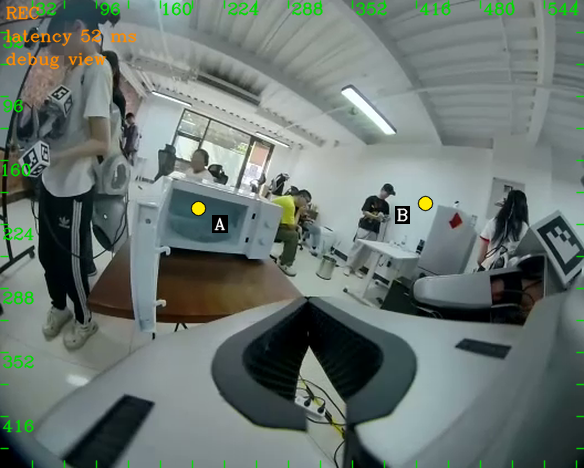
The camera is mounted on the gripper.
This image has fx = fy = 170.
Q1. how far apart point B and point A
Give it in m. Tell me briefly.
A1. Best guess: 3.28 meters.

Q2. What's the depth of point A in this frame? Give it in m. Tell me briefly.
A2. 0.59 meters from the camera.

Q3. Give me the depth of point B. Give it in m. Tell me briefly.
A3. 2.38 meters.

